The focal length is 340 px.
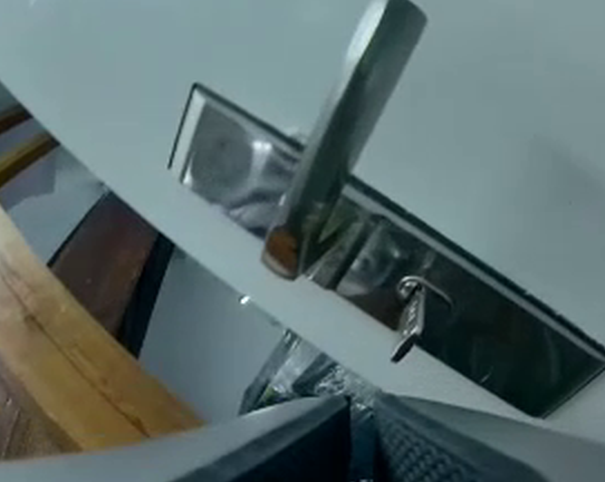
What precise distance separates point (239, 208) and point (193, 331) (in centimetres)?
240.9

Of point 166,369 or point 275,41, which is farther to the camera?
point 166,369

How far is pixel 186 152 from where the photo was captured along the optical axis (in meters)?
0.243

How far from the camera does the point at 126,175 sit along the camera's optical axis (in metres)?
0.291

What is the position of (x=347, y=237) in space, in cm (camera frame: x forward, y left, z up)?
(20.6, -2.7, 0.2)

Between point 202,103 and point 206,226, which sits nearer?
point 202,103

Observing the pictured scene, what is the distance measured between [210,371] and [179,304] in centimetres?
53.5

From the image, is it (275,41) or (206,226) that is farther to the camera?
(206,226)

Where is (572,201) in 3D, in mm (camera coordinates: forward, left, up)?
(146, -145, 21)

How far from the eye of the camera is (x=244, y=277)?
0.266 meters

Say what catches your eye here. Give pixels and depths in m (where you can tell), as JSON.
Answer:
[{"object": "small silver key", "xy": [409, 315]}, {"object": "door handle", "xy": [351, 114], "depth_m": 0.121}, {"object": "lock plate", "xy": [523, 333], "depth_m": 0.177}]

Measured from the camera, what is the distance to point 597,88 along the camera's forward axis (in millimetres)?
122

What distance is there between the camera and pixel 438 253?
0.184 metres

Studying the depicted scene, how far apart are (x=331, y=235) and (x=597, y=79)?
0.175 m

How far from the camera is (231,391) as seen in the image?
232.7 centimetres

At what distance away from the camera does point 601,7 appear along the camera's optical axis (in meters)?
0.107

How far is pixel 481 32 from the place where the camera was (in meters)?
0.140

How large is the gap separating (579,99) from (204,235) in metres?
0.268
